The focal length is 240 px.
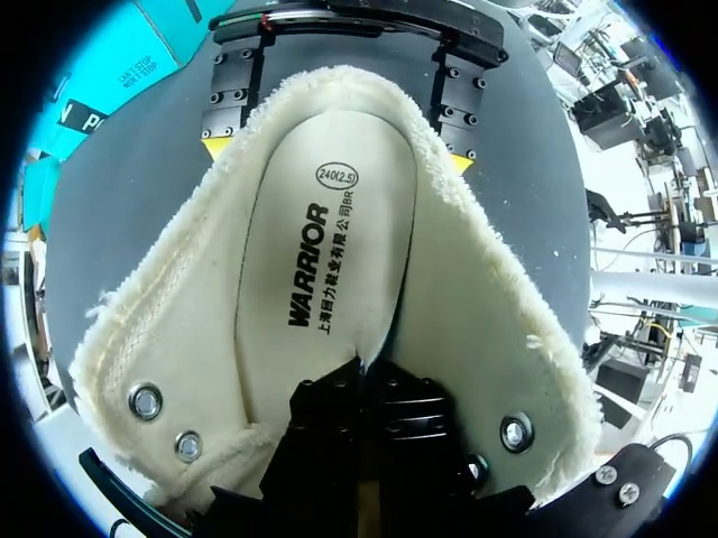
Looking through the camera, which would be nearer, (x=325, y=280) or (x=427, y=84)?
(x=325, y=280)

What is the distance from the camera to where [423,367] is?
0.090 m

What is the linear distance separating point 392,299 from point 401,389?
3.7 cm

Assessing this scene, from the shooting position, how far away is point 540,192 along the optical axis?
133 millimetres

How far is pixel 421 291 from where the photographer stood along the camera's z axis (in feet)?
0.297

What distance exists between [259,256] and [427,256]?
66 millimetres

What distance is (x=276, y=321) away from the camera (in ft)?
0.301

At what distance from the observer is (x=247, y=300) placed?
8.9 cm

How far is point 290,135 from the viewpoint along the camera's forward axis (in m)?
0.085

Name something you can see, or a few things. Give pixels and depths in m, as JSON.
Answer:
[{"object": "cream insole", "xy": [327, 258], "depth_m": 0.093}]

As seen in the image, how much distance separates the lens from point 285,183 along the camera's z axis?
88 mm

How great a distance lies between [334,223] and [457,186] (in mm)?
48

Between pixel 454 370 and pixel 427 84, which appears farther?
pixel 427 84

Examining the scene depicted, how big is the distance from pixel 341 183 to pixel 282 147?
32 mm

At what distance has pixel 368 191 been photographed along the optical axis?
0.302 ft

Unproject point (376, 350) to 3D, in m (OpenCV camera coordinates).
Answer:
(0.005, 0.033, 0.100)

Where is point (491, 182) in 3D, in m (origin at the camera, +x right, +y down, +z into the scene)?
(0.079, -0.059, 0.126)

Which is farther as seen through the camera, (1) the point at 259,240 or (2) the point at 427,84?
(2) the point at 427,84
